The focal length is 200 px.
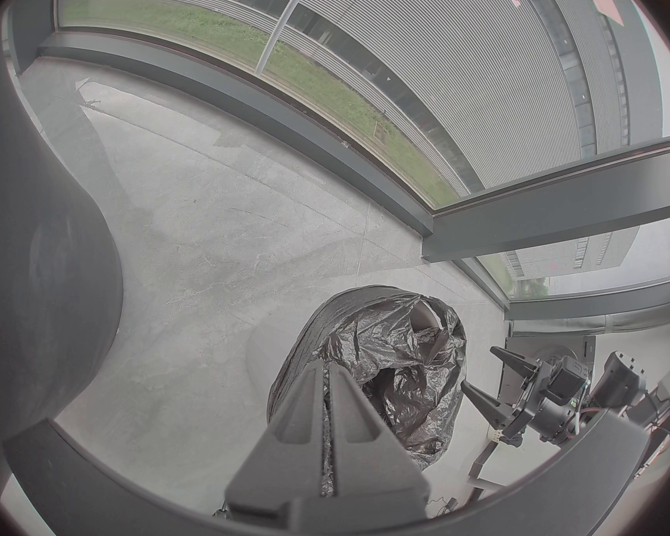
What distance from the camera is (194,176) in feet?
0.918

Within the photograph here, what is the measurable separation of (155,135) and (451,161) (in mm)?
664

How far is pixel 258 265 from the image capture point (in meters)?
0.339

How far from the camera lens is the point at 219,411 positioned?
27.0 cm

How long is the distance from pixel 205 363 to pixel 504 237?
700mm

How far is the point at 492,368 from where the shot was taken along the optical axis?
1.141 metres

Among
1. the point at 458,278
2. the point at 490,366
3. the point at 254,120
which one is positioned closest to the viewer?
the point at 254,120

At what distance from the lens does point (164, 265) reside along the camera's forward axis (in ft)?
0.818

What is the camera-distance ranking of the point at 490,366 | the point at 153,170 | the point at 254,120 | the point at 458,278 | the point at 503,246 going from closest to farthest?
the point at 153,170 → the point at 254,120 → the point at 503,246 → the point at 458,278 → the point at 490,366

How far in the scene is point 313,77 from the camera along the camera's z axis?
1.022 feet

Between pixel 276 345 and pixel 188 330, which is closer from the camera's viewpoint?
pixel 188 330

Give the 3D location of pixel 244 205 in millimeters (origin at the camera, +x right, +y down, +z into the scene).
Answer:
(-162, -111, 332)

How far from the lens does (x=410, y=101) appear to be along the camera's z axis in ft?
1.086

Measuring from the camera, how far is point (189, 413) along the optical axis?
241 millimetres

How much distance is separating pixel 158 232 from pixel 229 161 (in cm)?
18.0

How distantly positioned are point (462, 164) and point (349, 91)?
341 millimetres

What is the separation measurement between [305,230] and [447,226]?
45.1 cm

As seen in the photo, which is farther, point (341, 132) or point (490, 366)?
point (490, 366)

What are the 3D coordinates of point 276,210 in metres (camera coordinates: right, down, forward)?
(-0.111, -0.110, 0.367)

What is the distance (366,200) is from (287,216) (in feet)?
0.767

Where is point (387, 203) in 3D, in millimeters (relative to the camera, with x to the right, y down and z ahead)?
(143, -174, 526)

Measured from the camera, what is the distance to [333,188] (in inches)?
17.77

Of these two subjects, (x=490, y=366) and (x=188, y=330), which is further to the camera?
(x=490, y=366)
